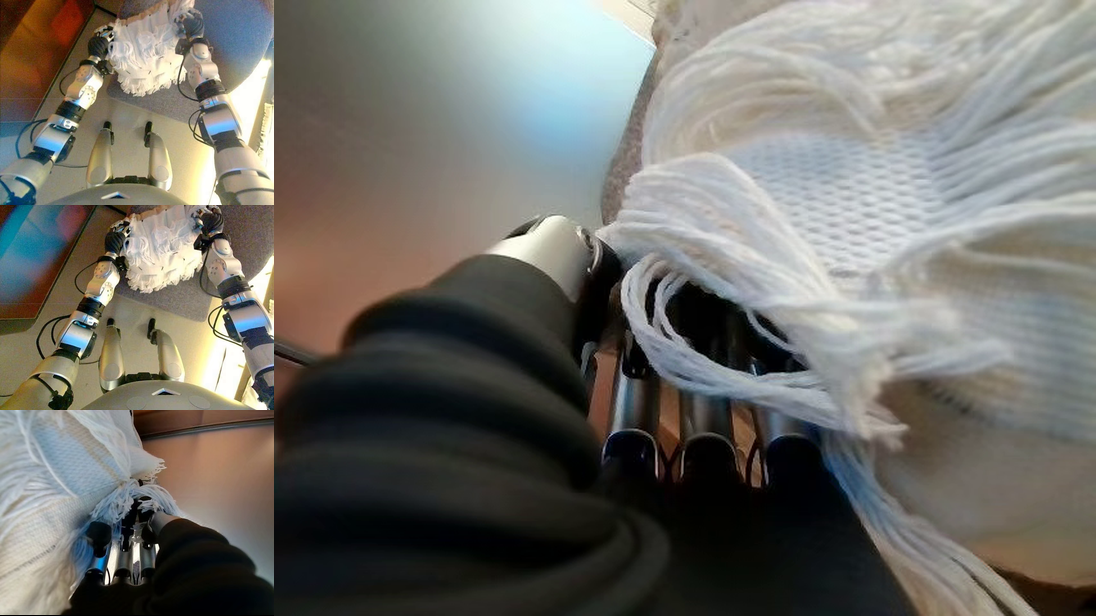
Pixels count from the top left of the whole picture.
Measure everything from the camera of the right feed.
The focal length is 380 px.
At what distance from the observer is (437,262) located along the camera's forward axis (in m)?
0.643

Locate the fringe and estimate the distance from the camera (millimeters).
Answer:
(698, 322), 96 millimeters

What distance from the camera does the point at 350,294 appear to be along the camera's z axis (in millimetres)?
650

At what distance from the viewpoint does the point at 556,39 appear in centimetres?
54.8

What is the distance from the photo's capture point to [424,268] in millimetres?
645

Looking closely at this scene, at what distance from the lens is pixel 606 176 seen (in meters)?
0.620

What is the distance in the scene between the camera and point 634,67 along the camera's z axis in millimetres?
563

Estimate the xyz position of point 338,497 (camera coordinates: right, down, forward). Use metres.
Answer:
(-0.034, 0.020, 0.040)

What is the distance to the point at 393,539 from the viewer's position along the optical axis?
0.135ft

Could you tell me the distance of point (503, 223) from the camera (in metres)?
0.632
